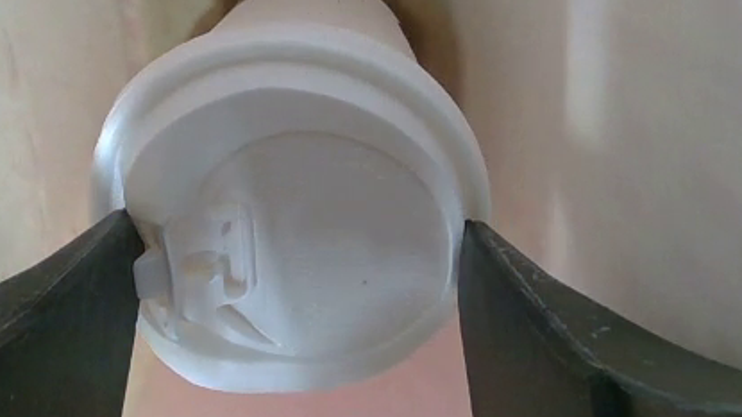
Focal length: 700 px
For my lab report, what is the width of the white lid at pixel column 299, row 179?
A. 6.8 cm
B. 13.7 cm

A

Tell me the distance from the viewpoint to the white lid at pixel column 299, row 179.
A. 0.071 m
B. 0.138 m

B

